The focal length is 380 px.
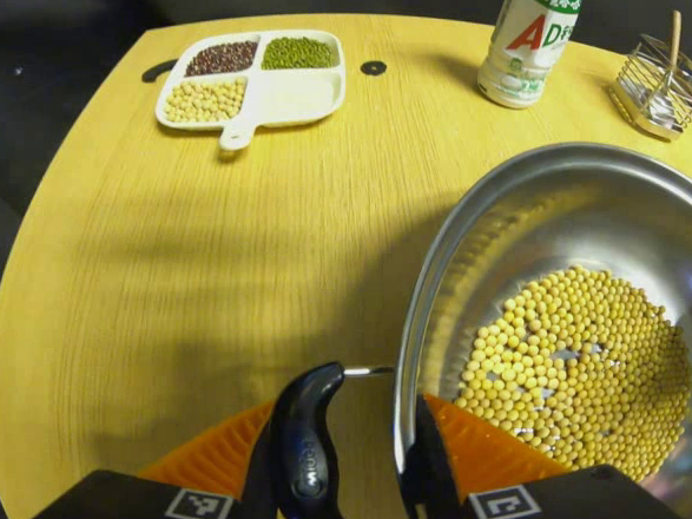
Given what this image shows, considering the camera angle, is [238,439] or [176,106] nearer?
[238,439]

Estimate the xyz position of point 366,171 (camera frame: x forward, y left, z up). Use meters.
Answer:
(0.255, -0.014, 0.069)

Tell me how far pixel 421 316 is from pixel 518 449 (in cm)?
6.0

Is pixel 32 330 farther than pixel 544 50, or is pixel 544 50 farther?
pixel 544 50

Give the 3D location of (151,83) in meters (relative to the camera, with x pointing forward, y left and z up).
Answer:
(0.300, 0.194, 0.195)

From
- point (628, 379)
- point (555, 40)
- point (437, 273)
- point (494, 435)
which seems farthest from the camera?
point (555, 40)

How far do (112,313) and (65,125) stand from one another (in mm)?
532

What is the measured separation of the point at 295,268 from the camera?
0.709 feet

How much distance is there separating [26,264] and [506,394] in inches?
12.73

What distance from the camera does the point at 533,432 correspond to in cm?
16.6

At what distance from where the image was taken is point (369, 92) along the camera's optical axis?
30.2cm

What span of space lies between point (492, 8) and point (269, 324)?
1.878 ft

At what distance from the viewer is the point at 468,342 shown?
18.8 cm

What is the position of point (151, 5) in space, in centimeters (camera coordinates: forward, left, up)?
(33.8, 25.9, 37.3)

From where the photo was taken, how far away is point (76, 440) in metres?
0.152

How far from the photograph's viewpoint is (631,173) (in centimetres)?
16.8

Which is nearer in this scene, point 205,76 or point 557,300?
point 557,300

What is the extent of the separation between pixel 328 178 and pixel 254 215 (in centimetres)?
5.8

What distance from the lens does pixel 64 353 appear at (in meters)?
0.177

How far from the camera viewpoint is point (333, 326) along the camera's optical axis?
200 mm

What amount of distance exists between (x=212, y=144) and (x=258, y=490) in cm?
25.9

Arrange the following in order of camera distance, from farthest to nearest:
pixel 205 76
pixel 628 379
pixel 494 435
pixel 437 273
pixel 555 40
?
pixel 205 76
pixel 555 40
pixel 628 379
pixel 437 273
pixel 494 435

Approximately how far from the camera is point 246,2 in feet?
1.238
